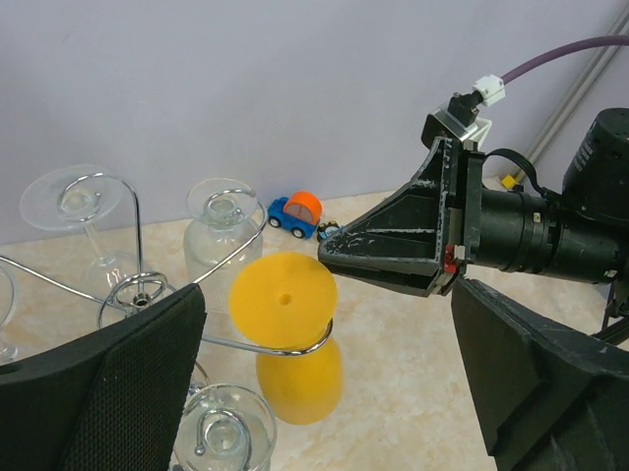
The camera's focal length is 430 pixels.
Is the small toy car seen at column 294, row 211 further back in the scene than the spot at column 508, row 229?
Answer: Yes.
